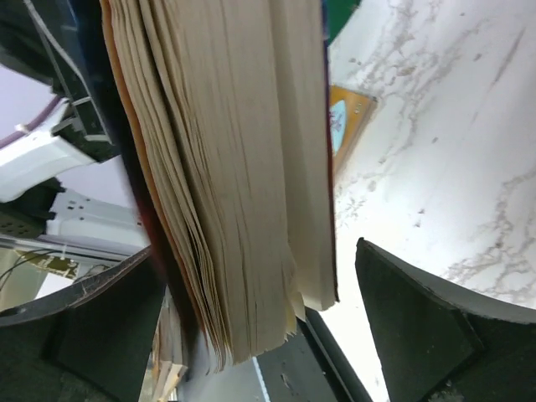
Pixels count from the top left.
how far the book at (261, 159) from gripper fingers
Report lengths in metres. Number only.
0.074
